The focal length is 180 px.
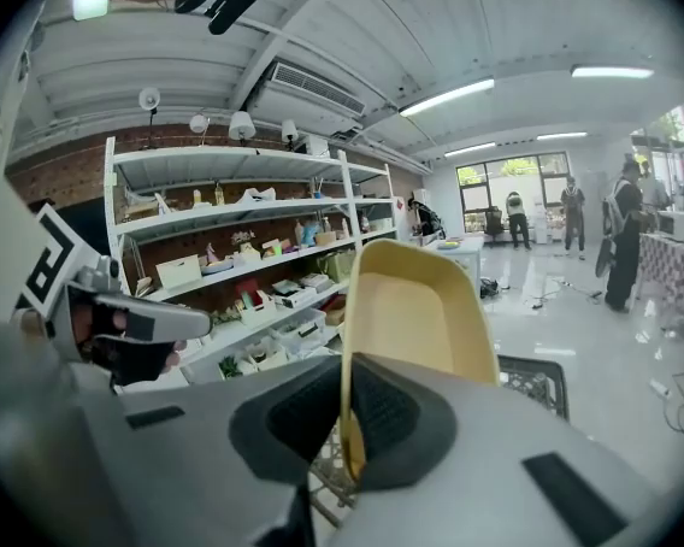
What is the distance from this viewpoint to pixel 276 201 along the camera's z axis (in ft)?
4.227

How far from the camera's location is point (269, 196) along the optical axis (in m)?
1.341

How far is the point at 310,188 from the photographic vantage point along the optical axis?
223.7 cm

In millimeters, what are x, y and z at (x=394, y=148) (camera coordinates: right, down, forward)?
(1349, -3197, 4026)

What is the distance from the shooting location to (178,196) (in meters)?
1.240

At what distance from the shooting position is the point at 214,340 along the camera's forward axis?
1.060 m

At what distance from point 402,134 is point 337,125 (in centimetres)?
203.1

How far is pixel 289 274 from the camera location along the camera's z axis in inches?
80.94

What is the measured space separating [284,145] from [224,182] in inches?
39.89

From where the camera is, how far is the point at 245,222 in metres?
1.705

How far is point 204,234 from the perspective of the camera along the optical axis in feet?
4.712

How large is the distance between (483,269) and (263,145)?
4.057 metres

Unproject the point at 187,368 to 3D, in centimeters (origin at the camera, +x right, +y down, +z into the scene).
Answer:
(-145.8, 91.1, 132.9)

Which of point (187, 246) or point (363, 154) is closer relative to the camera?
point (187, 246)

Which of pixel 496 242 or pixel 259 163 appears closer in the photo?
pixel 259 163

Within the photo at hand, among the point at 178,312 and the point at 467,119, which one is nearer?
the point at 178,312

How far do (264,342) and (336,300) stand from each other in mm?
1032
